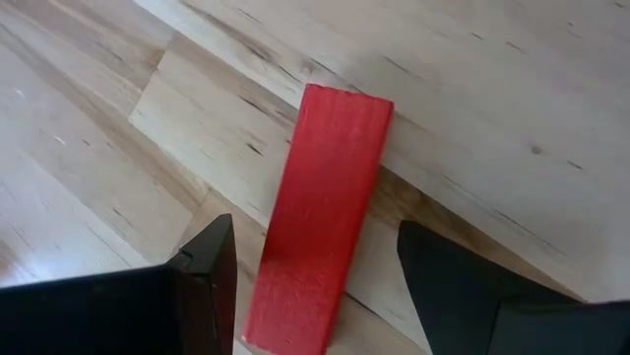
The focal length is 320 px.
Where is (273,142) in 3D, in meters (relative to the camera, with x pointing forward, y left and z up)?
(0.118, 0.016, 0.014)

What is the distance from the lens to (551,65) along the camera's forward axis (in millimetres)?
95

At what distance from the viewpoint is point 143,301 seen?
1.63 inches

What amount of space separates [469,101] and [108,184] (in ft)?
0.48

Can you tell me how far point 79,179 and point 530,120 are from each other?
17.9 cm

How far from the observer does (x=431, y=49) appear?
104mm

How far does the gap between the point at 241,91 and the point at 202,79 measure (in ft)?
0.06

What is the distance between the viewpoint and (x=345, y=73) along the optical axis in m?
0.11

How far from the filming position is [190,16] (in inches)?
4.99

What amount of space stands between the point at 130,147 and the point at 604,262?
0.568ft

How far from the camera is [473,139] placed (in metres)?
0.10

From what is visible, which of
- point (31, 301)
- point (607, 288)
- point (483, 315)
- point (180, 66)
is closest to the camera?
point (31, 301)

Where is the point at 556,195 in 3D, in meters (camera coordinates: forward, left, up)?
(0.095, -0.072, -0.005)

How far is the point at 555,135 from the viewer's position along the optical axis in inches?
3.75

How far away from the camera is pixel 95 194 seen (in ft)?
0.46

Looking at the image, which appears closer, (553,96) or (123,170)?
(553,96)

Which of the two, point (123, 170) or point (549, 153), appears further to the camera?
point (123, 170)

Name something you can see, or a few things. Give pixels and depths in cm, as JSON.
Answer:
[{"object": "red block", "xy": [323, 213], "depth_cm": 9.9}]
